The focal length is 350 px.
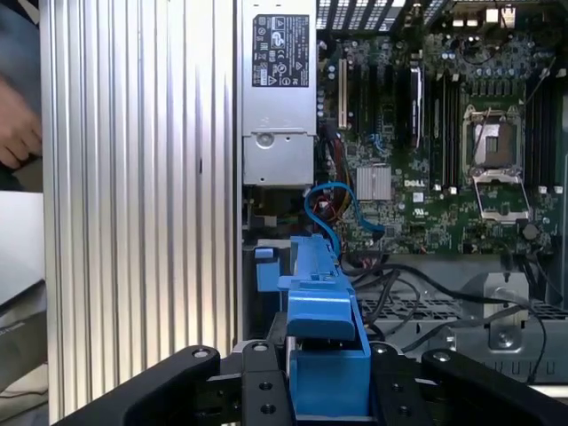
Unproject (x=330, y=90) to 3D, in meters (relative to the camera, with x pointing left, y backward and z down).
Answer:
(-0.060, -0.447, -0.163)

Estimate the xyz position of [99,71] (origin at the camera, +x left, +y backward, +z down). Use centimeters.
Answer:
(25.1, -47.6, -20.0)

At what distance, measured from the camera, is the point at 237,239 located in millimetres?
315

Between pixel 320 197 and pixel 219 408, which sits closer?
pixel 219 408

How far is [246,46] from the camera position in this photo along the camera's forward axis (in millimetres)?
309

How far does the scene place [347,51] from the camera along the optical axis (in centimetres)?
44.7

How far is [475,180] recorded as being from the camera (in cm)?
44.9

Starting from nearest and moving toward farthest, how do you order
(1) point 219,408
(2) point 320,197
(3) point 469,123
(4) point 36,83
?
(1) point 219,408 → (2) point 320,197 → (3) point 469,123 → (4) point 36,83

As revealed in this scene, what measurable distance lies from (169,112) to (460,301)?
0.459m

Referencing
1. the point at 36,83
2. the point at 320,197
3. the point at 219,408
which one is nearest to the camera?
the point at 219,408

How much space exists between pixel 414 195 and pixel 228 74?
11.74 inches

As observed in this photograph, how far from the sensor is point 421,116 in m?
0.385

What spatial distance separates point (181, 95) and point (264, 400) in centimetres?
46.2

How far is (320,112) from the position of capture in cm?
44.7

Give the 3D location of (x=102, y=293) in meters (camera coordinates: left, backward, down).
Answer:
(0.252, -0.487, 0.105)

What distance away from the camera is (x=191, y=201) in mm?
482

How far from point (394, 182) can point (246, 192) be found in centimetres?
21.6

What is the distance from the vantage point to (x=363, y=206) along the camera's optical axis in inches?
18.01

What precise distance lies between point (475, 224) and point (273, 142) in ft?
1.020

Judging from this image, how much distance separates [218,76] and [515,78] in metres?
0.390

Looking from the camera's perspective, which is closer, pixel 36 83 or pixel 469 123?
pixel 469 123

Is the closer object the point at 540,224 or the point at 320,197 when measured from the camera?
the point at 320,197

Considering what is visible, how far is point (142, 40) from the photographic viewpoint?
1.560 ft
